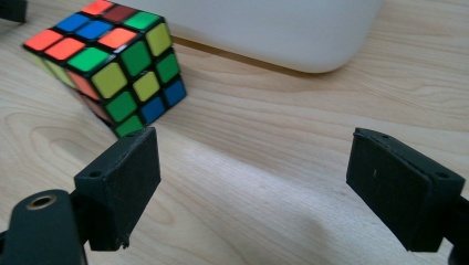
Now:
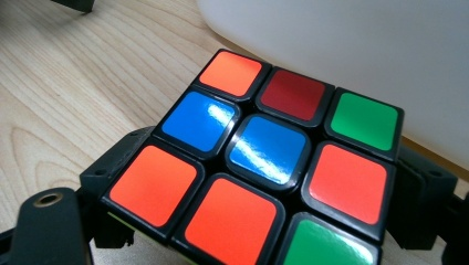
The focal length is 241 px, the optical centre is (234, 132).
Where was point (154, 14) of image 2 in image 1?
hidden
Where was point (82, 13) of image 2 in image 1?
[19, 24]
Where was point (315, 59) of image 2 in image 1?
[162, 14]
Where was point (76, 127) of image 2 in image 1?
[21, 86]
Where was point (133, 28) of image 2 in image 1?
hidden
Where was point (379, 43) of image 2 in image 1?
out of view
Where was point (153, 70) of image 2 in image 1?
hidden
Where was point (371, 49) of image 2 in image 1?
out of view
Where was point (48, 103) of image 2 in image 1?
out of view
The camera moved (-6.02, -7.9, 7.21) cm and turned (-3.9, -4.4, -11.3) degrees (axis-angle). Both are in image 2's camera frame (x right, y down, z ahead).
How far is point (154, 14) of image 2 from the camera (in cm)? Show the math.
Match in image 1: hidden, so can't triangulate
Estimated depth ≈ 18.4 cm
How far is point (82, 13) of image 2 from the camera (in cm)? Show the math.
Match in image 1: (19, 24)
Lens distortion: small
With the camera's turn undone = (19, 24) rotated by (3.9, 4.4, 11.3) degrees = (68, -27)
Shift in y = -27 - 13 = -40 px
Pixels from centre = -27 - 132 = -159 px
Depth = (focal length · move down - pixels from centre · move ahead) / shift = (241 · (-7.9) - (-159) · 7.21) / (-40) = (-1903.9 - (-1146.39)) / (-40) = -757.51 / (-40) = 18.9 cm
